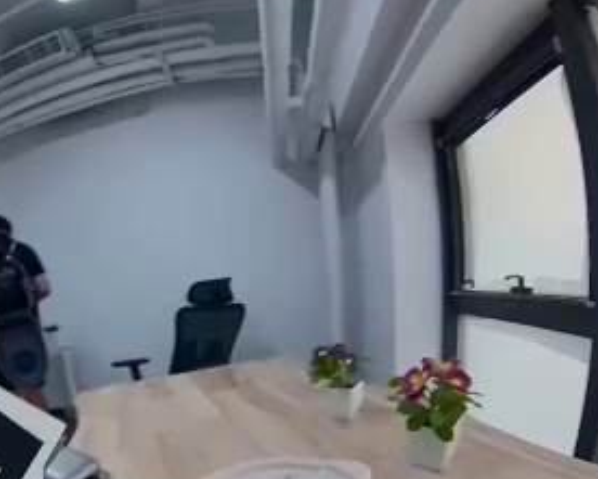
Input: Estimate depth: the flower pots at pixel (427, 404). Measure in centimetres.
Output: 37.2cm.
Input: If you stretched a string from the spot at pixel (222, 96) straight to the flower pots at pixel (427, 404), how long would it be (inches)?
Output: 120.4in.
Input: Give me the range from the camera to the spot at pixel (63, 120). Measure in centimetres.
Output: 283.4cm.
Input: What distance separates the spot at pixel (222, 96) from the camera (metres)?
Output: 2.924m.
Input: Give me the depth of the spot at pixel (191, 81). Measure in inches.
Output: 105.7in.
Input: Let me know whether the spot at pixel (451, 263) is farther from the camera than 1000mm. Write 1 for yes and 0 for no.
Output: 1
